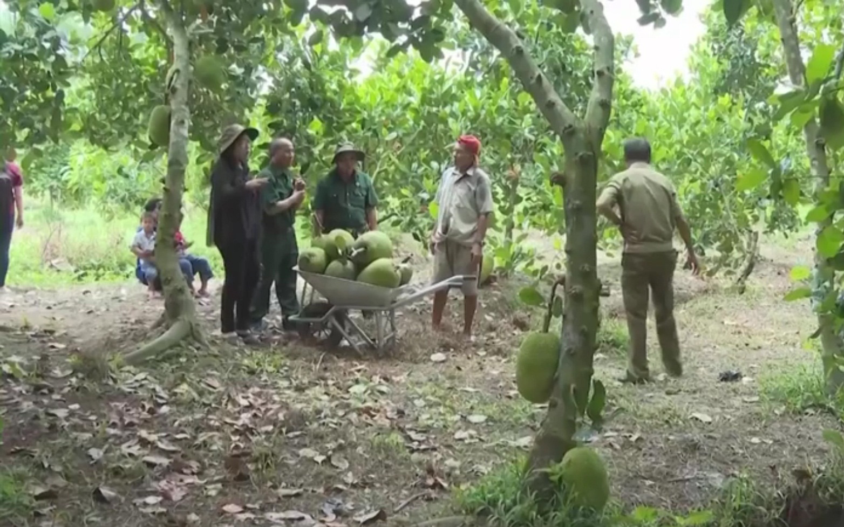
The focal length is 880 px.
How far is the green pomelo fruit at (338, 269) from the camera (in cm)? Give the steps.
Edge pixels: (325, 268), (356, 273)
True span: about 19.8 cm
Apparent span = sqrt((356 - 325)^2 + (273 - 268)^2) = 31 px
Distance from the camera = focal length * true span / apparent span = 880 * 19.8 / 31 = 562.1 cm
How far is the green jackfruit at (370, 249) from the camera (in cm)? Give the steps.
Edge pixels: (352, 257), (392, 243)
True span: about 28.0 cm
Apparent span = sqrt((392 - 352)^2 + (257 - 243)^2) = 42 px
Distance from the camera = focal length * true span / apparent span = 880 * 28.0 / 42 = 586.7 cm
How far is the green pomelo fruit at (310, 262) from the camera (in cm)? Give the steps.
Edge pixels: (297, 260), (327, 260)
True span: about 18.9 cm
Apparent span = 327 - 297 = 30 px
Distance from the camera = focal length * true span / apparent span = 880 * 18.9 / 30 = 554.4 cm
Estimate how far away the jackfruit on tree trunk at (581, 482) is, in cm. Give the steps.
Edge pixels: (584, 446), (584, 506)
True span: about 19.7 cm
Apparent span = 506 - 446 = 60 px
Distance from the camera = focal length * true span / apparent span = 880 * 19.7 / 60 = 288.9 cm
